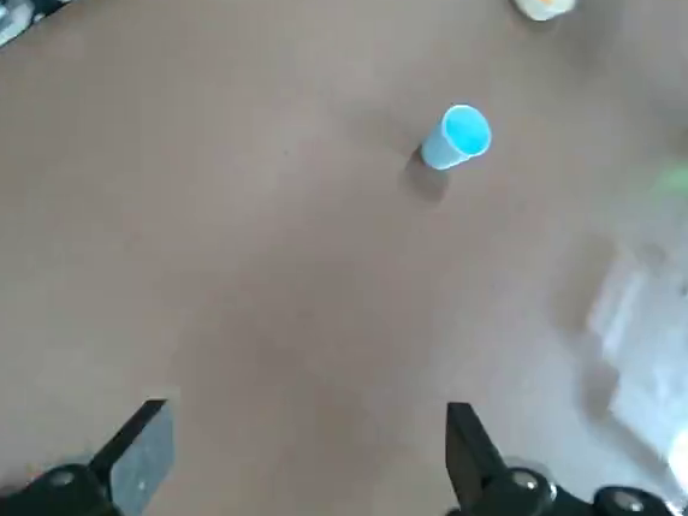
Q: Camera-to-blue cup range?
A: Roughly 70 centimetres
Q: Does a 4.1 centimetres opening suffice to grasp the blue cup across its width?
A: Nope
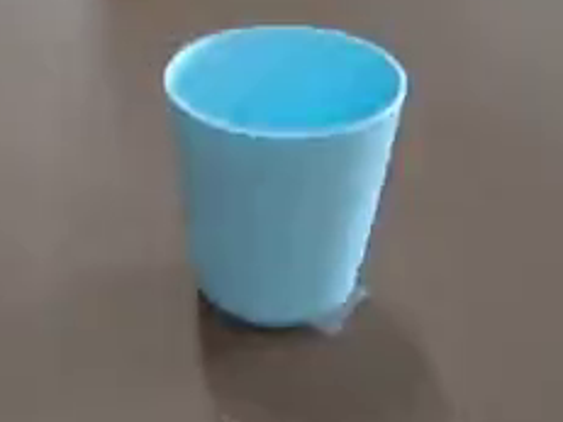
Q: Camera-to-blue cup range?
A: Roughly 33 centimetres
